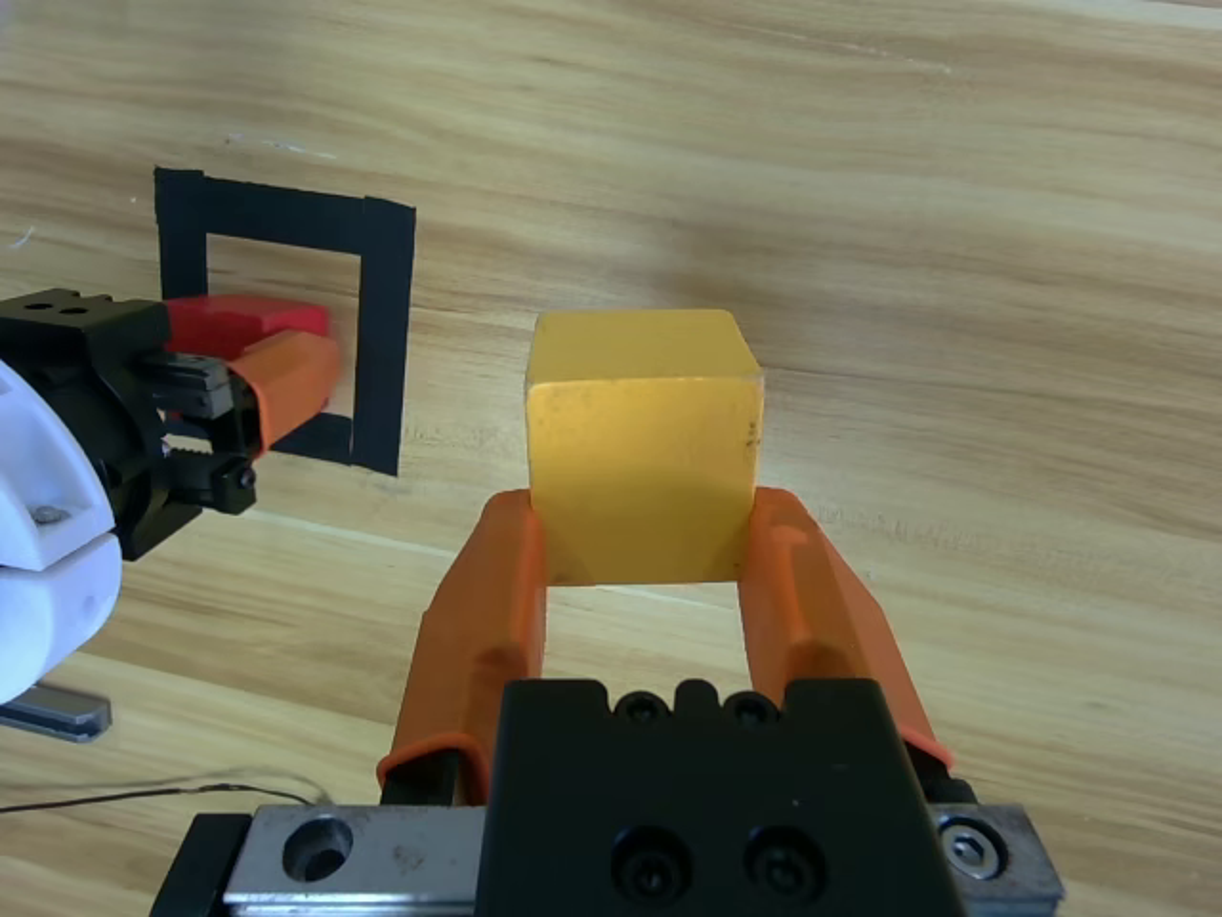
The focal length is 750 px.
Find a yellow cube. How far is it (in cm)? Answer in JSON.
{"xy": [642, 396], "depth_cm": 12.5}
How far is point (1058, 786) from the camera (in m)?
0.295
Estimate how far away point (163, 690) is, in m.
0.350
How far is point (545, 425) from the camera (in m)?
0.127
